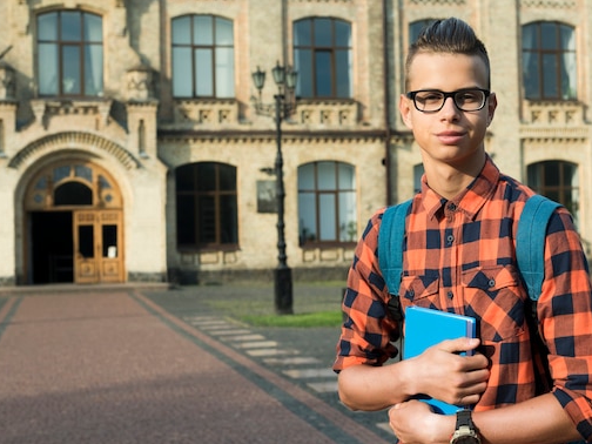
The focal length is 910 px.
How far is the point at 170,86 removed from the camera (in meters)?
29.7

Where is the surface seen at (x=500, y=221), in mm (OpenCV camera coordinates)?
(480, -1, 2126)

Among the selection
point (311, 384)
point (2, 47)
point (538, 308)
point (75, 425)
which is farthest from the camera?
point (2, 47)

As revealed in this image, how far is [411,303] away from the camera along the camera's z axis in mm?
2242

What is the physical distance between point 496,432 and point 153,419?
649 centimetres

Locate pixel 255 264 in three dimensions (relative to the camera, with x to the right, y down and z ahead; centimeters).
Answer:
(-133, 141, 2999)

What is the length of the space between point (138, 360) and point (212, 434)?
4911 millimetres

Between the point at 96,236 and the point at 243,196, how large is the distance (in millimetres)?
4854

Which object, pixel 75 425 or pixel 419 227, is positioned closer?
pixel 419 227

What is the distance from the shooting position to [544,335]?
204cm

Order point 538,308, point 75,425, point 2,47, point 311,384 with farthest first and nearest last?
1. point 2,47
2. point 311,384
3. point 75,425
4. point 538,308

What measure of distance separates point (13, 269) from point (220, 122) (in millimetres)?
7947

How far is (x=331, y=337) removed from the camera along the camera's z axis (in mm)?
14150

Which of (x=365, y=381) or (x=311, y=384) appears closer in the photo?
(x=365, y=381)

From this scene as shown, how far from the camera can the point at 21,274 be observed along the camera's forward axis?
28.3 metres

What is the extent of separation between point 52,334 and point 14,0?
634 inches

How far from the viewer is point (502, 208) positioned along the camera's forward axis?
7.03 ft

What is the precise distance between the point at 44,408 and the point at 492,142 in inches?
975

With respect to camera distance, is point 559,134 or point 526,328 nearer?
point 526,328

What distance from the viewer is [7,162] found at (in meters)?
27.6

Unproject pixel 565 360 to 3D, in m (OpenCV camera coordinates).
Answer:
(0.59, 0.30, 1.99)

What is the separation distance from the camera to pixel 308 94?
3074cm

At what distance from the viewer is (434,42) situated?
2.18 meters
